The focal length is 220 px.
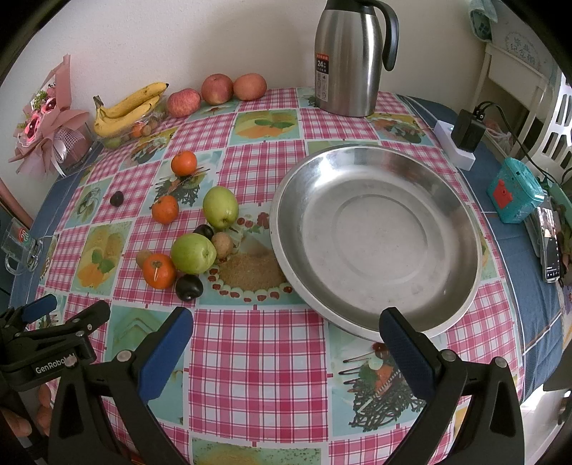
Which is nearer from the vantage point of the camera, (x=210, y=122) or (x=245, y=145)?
(x=245, y=145)

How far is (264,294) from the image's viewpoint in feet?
0.663

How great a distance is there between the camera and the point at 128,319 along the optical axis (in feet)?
0.626

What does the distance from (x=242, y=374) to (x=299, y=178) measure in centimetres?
20.7

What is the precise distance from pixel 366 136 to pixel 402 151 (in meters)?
0.063

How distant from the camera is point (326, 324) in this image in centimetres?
18.4

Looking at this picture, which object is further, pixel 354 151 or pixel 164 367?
pixel 354 151

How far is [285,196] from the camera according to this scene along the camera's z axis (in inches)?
8.70

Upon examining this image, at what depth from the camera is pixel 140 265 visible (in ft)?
0.690

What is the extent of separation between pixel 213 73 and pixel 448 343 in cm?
65.2

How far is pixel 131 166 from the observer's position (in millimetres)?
332

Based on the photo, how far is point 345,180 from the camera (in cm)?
26.1

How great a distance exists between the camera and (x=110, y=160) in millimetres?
359

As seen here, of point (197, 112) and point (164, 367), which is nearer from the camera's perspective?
point (164, 367)

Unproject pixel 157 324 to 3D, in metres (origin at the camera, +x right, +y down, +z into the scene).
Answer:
(-0.133, 0.081, 0.189)

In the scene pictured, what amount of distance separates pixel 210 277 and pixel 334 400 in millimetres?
166

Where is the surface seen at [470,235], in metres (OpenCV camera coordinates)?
(0.210, -0.012, 0.183)
